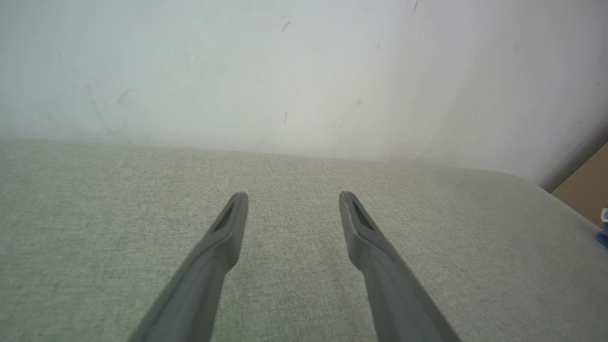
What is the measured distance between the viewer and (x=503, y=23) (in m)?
0.404

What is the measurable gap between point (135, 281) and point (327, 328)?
0.365 ft

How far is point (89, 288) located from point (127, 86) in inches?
10.53

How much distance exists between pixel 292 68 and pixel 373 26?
13.5 cm

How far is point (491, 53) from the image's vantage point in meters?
0.436

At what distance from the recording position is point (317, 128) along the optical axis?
0.423 m

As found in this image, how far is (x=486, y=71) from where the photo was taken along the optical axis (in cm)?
45.9

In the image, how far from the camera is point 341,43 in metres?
0.344

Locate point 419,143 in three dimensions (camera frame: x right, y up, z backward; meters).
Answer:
(0.263, 0.047, -0.528)

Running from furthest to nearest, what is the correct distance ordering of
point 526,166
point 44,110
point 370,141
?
point 526,166 → point 370,141 → point 44,110

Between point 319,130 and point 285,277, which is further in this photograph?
point 319,130

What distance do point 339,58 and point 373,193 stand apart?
216 mm

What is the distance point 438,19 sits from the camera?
365 mm

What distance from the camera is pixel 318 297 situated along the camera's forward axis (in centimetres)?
14.2

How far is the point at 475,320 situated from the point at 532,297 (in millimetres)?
80

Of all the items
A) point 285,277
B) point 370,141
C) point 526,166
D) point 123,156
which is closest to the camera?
point 285,277

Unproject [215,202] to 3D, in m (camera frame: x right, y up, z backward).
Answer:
(-0.075, -0.033, -0.199)

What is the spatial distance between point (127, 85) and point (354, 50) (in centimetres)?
31.9

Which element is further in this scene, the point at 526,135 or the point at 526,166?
the point at 526,166

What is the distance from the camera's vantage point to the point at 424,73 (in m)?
0.419

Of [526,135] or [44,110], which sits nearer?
[44,110]

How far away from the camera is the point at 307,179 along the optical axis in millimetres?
263

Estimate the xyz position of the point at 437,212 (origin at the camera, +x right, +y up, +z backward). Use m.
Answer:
(0.151, -0.055, -0.262)
